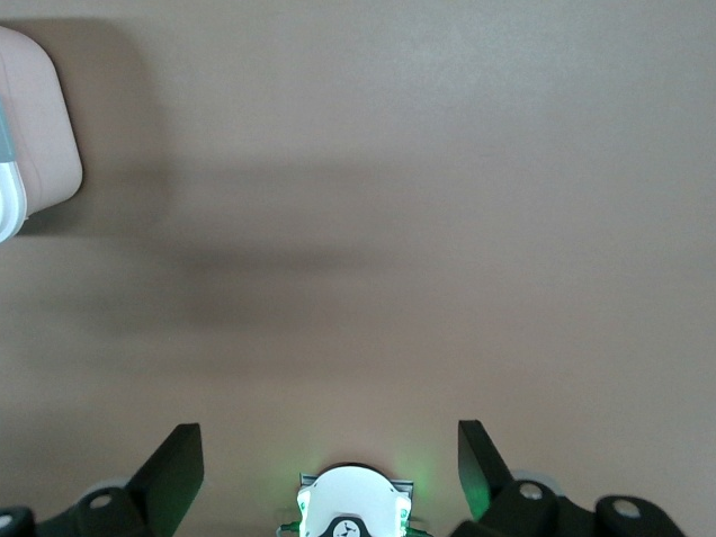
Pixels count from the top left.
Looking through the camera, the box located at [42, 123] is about 476 mm away.
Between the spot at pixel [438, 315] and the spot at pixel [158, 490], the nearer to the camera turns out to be the spot at pixel [158, 490].
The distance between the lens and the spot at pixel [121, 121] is 536 mm.
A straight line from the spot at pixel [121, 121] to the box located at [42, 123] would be 84 mm long.
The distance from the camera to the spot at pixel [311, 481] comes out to 725 mm.
